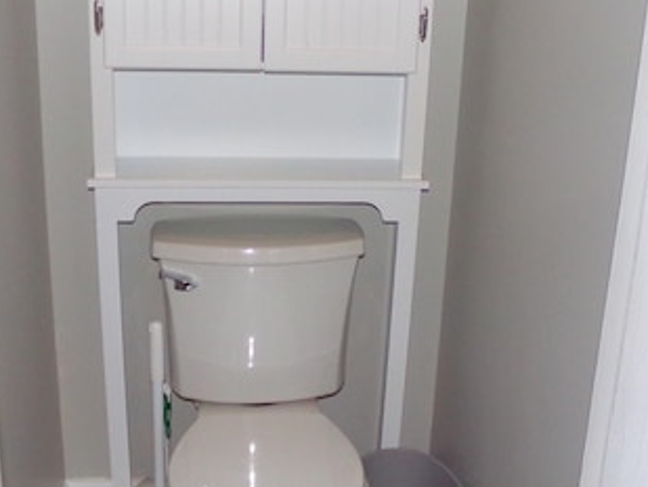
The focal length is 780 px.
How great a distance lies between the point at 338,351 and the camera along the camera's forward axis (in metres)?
1.78

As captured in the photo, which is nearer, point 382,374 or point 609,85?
point 609,85

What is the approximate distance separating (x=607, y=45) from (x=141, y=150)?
3.47 feet

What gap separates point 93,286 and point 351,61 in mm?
804

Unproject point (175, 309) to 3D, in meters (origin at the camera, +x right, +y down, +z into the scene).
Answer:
(-0.32, 0.14, 1.69)

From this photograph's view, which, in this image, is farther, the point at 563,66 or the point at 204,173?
the point at 204,173

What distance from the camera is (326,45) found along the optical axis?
161cm

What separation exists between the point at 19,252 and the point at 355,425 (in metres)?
0.98

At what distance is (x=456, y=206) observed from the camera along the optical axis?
1.82 meters

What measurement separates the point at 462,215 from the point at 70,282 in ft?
3.03

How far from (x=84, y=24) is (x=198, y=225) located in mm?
498

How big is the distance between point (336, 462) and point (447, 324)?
1.61 feet

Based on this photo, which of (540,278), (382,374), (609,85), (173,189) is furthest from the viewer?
(382,374)

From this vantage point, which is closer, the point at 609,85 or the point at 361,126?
the point at 609,85

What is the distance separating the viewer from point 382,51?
1622 mm

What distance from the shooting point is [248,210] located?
70.6 inches

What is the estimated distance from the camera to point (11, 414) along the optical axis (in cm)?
149

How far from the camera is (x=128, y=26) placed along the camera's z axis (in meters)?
1.54

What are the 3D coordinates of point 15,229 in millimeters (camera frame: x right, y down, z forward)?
(-598, -27, 1507)

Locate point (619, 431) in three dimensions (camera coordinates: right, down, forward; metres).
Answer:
(0.28, 0.18, 0.75)

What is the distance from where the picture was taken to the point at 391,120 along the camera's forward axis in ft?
6.02

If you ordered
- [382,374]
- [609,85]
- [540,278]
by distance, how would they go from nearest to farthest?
[609,85], [540,278], [382,374]

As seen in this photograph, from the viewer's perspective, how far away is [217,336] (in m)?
1.69
